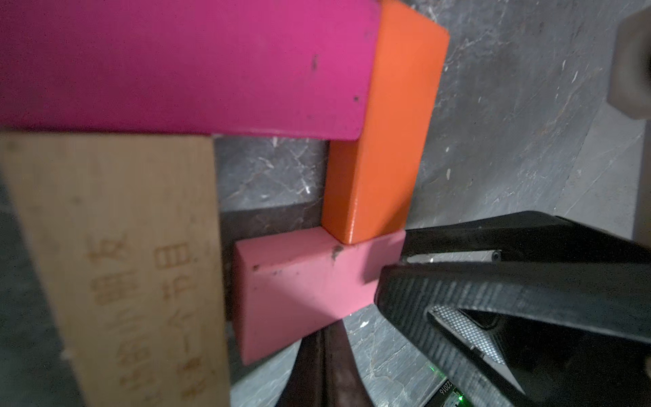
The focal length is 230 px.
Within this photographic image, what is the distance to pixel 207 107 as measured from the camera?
0.036 metres

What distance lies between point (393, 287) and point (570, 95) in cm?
26.4

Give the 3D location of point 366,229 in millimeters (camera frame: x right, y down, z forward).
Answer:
(13, 10, 71)

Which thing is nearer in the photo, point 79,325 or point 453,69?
point 79,325

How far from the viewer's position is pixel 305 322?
0.069m

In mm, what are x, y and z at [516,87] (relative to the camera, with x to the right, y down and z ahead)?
(114, -59, 135)

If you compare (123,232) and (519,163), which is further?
(519,163)

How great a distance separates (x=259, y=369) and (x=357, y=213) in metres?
0.066

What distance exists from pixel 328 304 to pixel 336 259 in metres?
0.016

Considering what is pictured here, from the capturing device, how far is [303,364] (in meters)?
0.064

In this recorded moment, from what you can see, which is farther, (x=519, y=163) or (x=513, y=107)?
(x=519, y=163)

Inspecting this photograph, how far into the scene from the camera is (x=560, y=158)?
0.874 feet

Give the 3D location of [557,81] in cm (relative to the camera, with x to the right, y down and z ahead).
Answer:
(17.9, -8.1, 17.4)

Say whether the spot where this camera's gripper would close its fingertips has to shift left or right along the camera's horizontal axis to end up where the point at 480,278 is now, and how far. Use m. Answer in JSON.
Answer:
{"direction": "right", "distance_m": 0.043}

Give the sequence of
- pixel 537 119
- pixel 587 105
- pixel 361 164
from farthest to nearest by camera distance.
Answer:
1. pixel 587 105
2. pixel 537 119
3. pixel 361 164

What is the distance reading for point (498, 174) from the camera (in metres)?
0.163

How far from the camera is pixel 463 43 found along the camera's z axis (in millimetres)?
92

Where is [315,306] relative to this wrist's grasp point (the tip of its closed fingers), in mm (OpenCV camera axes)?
(-3, -19, -26)

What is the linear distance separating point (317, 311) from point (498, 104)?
14.2 centimetres

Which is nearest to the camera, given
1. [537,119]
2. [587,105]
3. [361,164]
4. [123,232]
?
[123,232]

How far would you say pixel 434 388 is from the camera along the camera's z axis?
25.9 centimetres

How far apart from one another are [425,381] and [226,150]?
11.08 inches

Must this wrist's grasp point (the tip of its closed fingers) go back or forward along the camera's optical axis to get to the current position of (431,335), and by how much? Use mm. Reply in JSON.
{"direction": "back", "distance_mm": 24}

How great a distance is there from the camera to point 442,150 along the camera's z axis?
0.109 meters

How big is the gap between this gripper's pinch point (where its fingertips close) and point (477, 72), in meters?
0.125

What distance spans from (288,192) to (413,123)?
41 mm

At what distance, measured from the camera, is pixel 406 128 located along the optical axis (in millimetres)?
65
